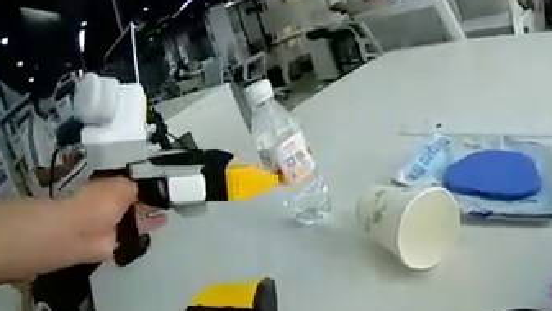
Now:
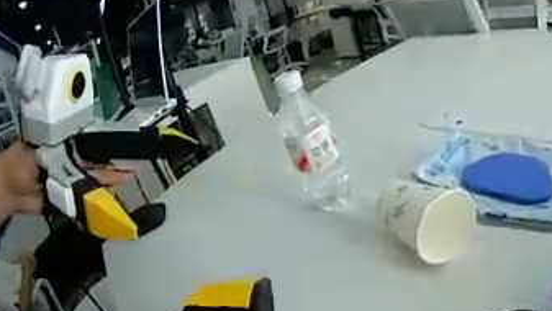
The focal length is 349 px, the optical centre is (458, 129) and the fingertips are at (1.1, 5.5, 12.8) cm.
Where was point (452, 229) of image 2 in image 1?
[435, 231]
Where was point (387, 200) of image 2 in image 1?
[365, 205]
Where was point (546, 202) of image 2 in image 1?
[533, 195]
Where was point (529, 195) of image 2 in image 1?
[515, 190]
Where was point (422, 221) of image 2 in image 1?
[402, 223]
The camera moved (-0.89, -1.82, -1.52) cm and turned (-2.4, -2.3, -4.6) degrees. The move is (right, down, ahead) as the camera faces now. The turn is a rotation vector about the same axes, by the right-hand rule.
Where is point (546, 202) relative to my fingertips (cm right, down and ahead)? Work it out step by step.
In image 1: (533, 195)
Lens distortion: small
Without the rotation = (533, 195) rotated by (2.4, 2.3, 4.6) degrees = (542, 187)
Disparity in y = 187 - 202 = -15 px
Pixels from centre = 187 - 129 = 58 px
Depth = (focal length * move down - pixels from centre * move ahead) / disparity = (349 * (-1.82) - 58 * (-1.52)) / (-15) = (-635.18 - (-88.16)) / (-15) = -547.02 / (-15) = 36.5 cm
Right of the camera ≈ 9.5 cm
Down from the camera ≈ 7.9 cm
From the fingertips = (right, down, depth) - fingertips = (9.5, 7.9, 36.5) - (1.1, 5.5, 12.8) = (8.4, 2.4, 23.7) cm
Is that point where the fingertips would close? no
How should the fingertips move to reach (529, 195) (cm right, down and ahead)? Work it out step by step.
In image 1: (515, 190)
Lens distortion: small
Without the rotation = (515, 190) rotated by (2.4, 2.3, 4.6) degrees = (525, 180)
Disparity in y = 180 - 195 = -15 px
Pixels from centre = 180 - 129 = 51 px
Depth = (focal length * move down - pixels from centre * move ahead) / disparity = (349 * (-1.82) - 51 * (-1.52)) / (-15) = (-635.18 - (-77.52)) / (-15) = -557.66 / (-15) = 37.2 cm
Right of the camera ≈ 7.8 cm
Down from the camera ≈ 7.3 cm
From the fingertips = (right, down, depth) - fingertips = (7.8, 7.3, 37.2) - (1.1, 5.5, 12.8) = (6.7, 1.8, 24.4) cm
Is that point where the fingertips would close? no
